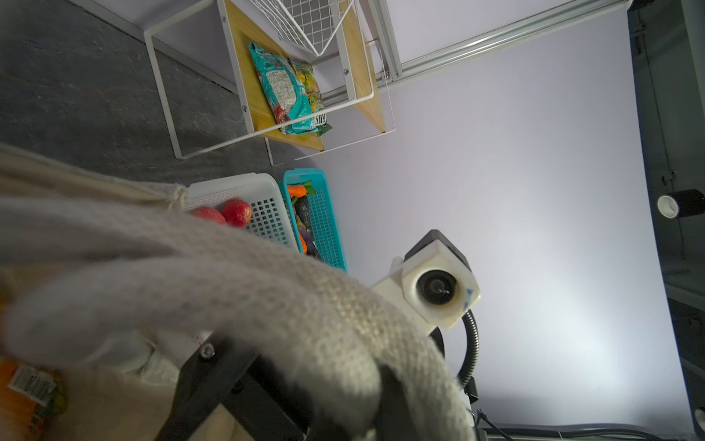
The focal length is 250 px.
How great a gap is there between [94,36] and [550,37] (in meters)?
0.95

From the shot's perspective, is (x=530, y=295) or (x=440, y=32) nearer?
(x=440, y=32)

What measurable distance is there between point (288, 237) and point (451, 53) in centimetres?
63.9

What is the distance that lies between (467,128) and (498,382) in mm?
749

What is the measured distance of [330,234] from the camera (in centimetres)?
82.7

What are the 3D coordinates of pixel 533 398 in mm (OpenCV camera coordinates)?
(552, 531, 774)

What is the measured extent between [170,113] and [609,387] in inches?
49.89

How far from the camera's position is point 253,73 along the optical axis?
1.363 ft

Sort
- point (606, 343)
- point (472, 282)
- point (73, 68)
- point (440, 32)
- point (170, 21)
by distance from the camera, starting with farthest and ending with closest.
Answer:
point (606, 343) > point (440, 32) > point (170, 21) > point (73, 68) > point (472, 282)

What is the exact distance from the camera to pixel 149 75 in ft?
1.37

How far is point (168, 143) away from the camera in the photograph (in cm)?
42.9

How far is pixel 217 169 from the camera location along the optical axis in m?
0.52

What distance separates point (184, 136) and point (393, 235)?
1.974 ft

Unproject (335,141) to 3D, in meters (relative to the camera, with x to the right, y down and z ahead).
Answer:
(-0.073, -0.238, 0.828)

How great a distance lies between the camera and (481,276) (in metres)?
0.77

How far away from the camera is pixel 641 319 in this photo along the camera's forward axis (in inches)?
26.53

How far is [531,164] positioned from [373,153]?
45.1 centimetres

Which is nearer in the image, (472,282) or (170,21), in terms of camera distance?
(472,282)

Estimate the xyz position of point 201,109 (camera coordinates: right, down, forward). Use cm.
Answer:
(-32.0, -20.7, 50.9)

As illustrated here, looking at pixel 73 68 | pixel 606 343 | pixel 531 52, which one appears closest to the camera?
pixel 73 68

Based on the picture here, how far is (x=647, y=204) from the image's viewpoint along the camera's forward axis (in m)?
0.64

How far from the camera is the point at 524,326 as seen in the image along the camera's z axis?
0.75m

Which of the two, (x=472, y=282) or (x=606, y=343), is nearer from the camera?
(x=472, y=282)
